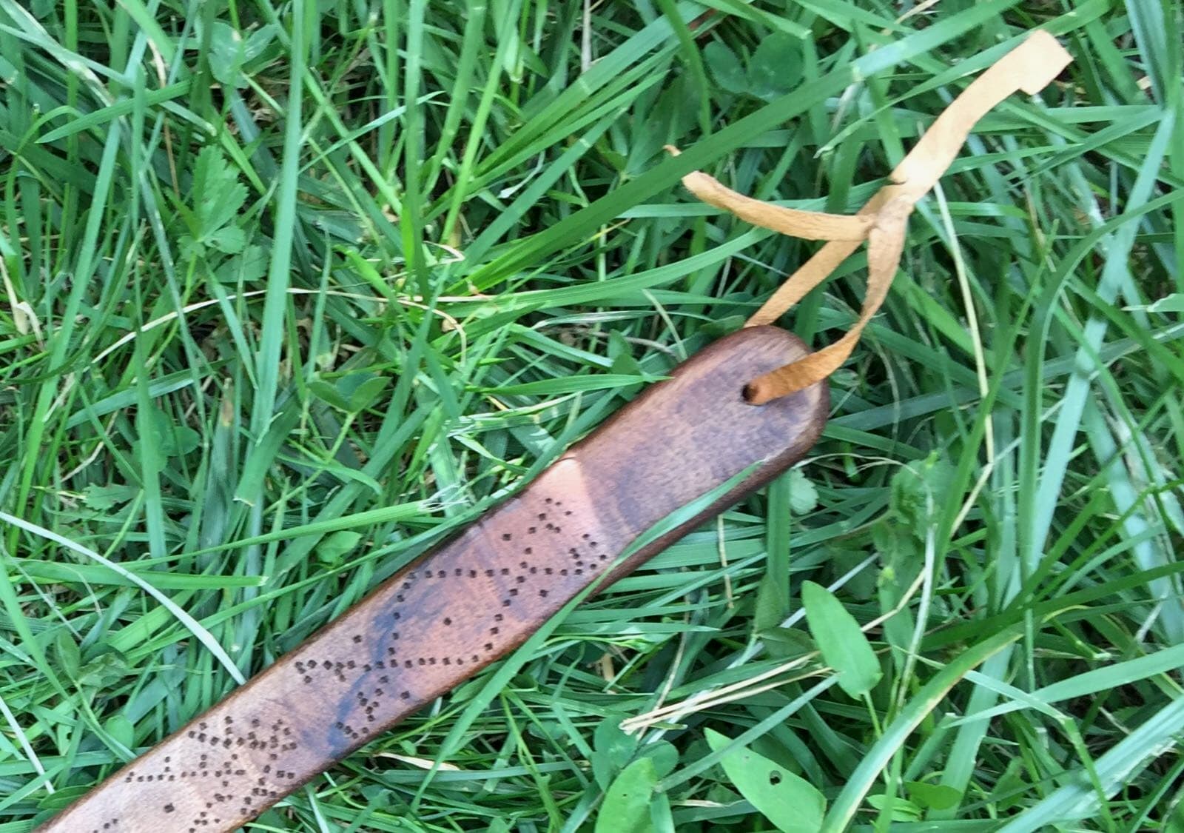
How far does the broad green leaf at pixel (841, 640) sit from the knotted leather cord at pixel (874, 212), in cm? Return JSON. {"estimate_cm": 10.5}
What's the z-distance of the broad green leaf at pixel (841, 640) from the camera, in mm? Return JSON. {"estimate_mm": 284}
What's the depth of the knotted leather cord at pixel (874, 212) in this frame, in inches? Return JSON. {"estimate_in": 11.5}
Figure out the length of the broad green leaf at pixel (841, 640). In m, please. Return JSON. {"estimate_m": 0.030}
